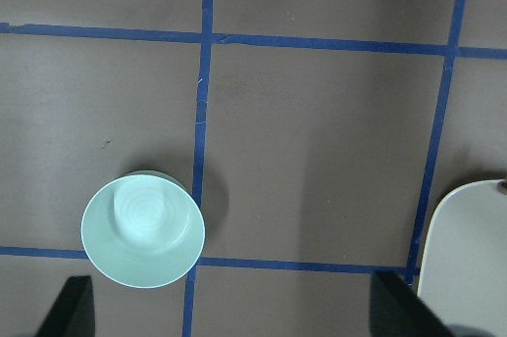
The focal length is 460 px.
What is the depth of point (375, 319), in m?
0.14
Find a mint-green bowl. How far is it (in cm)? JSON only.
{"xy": [141, 229], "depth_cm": 49.4}
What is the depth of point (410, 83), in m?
0.46
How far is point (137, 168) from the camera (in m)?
0.48
